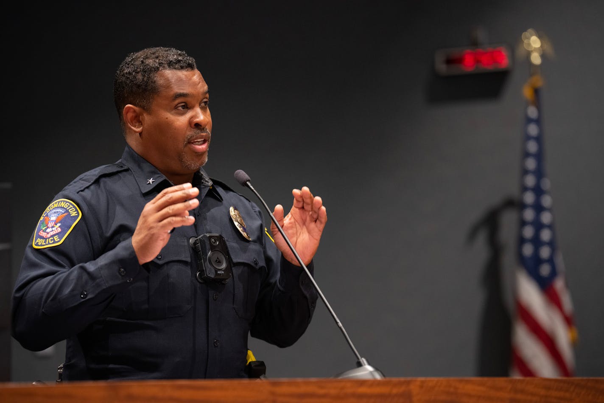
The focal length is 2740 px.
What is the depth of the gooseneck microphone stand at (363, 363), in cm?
454.3
